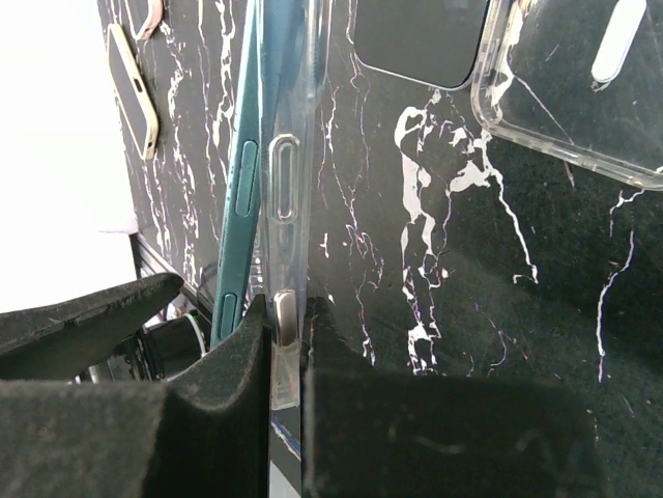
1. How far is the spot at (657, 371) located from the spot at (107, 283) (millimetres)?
735
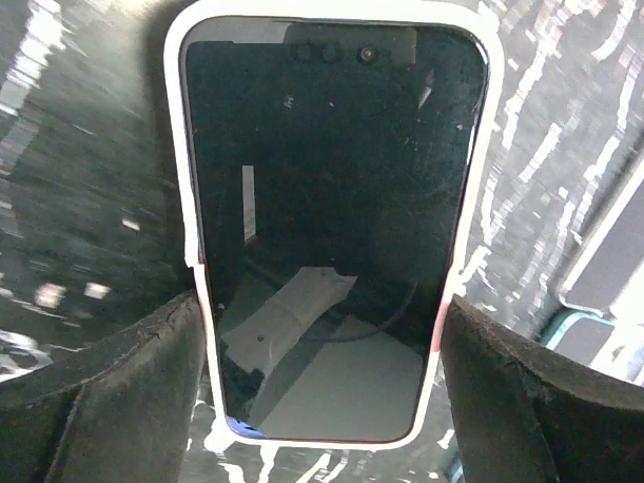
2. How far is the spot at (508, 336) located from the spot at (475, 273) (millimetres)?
123
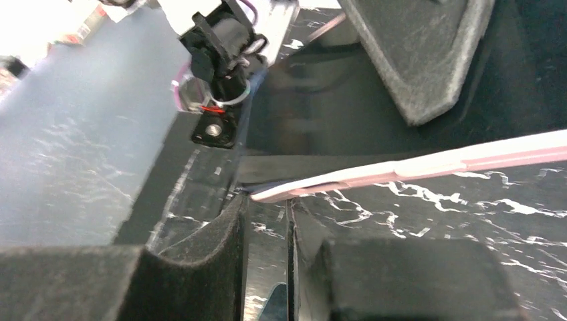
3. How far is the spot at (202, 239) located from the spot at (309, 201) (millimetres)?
285
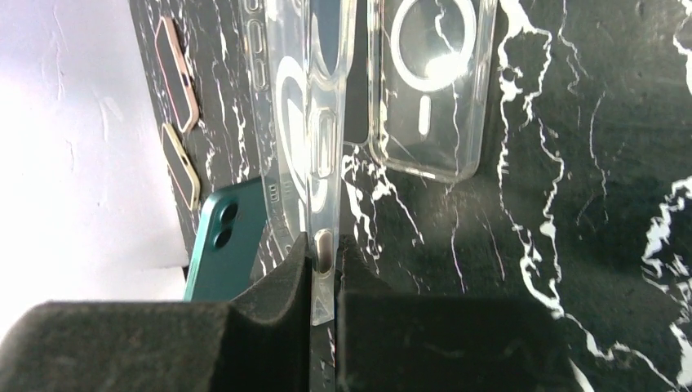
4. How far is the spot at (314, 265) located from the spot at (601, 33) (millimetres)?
141
